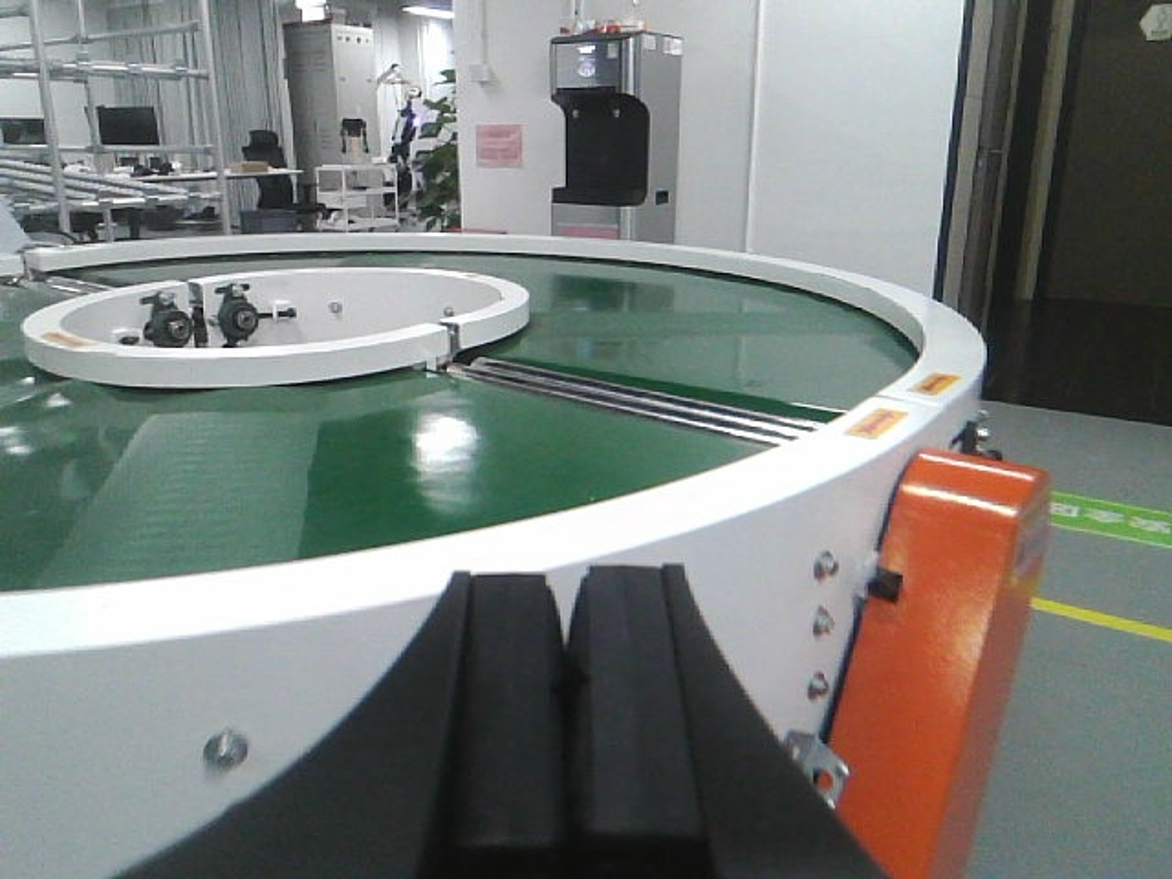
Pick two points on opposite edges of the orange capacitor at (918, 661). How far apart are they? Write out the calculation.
Physical size ≈ 11.8 cm
Edges: (855, 645), (1009, 685)
Size in the image = sqrt((1009 - 855)^2 + (685 - 645)^2) = 159 px
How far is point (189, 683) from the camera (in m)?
0.404
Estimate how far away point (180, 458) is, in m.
0.723
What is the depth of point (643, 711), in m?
0.094
